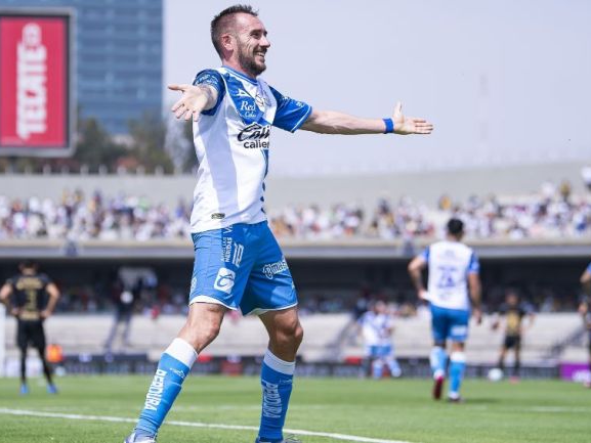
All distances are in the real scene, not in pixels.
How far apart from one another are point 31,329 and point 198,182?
1426cm

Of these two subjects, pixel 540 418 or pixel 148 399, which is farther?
pixel 540 418

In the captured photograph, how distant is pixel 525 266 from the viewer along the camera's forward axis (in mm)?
58611

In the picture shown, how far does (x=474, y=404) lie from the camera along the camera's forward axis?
1662 centimetres

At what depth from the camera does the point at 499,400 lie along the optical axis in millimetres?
18688

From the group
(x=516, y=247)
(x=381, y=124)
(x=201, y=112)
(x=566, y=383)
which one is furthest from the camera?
(x=516, y=247)

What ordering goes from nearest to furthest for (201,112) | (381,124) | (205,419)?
(201,112) → (381,124) → (205,419)

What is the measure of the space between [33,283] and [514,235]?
119ft

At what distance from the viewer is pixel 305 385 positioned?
1082 inches

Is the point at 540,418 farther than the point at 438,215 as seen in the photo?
No

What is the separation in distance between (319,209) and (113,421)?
52206mm

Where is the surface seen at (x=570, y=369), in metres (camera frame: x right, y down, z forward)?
(7.93, 4.29, 35.98)

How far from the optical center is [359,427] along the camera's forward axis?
36.4 feet

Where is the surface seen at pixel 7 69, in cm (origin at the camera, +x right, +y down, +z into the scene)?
(-1212, -643, 5269)

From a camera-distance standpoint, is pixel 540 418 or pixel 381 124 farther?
pixel 540 418

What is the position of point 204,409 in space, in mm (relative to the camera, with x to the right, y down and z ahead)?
(-1043, 2157, 14301)

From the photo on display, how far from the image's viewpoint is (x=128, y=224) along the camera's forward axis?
5789 cm

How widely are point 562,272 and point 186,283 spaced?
1791 centimetres

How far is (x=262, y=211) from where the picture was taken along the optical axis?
25.1 feet

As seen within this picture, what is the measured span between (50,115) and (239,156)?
4666 centimetres

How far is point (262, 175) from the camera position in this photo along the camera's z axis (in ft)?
25.0

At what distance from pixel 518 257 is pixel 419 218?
213 inches

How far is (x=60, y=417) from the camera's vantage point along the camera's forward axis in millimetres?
11585
